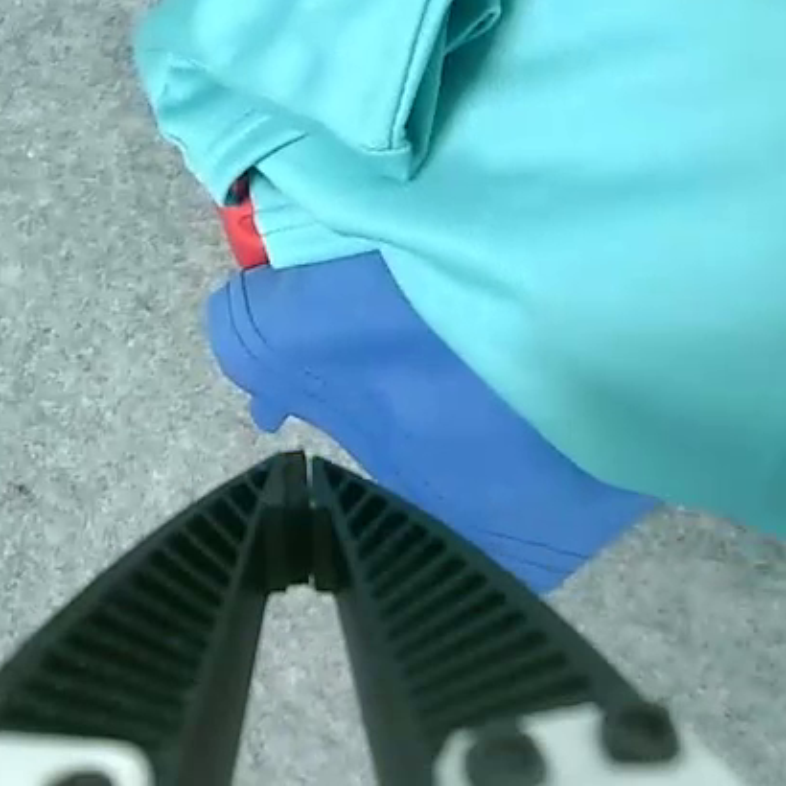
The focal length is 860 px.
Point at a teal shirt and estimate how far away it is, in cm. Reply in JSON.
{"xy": [670, 192], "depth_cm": 18.6}
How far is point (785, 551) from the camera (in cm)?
25.7
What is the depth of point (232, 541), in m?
0.110
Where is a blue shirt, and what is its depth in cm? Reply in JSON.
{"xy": [382, 386], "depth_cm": 23.6}
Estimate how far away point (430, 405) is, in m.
0.230
